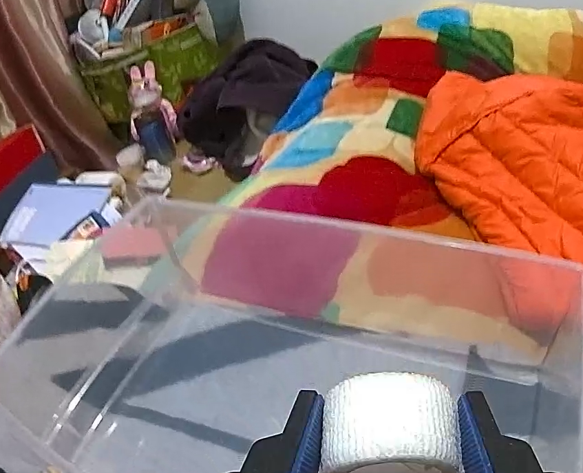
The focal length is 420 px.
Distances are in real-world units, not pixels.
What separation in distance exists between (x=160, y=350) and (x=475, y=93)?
0.48m

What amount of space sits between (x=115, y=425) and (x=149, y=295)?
0.09m

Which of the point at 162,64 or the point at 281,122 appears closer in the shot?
the point at 281,122

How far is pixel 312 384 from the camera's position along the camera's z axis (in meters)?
0.22

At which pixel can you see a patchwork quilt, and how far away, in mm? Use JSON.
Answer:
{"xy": [368, 132], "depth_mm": 600}

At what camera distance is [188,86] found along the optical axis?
52.53 inches

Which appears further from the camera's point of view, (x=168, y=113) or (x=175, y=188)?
(x=168, y=113)

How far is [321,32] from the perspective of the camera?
163.1cm

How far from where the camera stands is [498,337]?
0.20m

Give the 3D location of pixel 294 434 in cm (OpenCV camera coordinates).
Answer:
(-0.1, 4.5, 9.1)

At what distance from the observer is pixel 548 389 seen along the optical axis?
165mm

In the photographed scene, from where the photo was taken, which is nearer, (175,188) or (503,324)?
(503,324)

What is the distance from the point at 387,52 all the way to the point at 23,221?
0.81 meters

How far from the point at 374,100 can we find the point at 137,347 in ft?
1.77

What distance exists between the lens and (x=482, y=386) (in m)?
0.19

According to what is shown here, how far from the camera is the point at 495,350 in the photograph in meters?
0.20

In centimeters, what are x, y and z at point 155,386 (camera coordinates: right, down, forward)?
(-8.6, 8.6, 23.8)

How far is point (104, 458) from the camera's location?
20.3 centimetres

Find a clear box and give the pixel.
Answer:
[285,339]
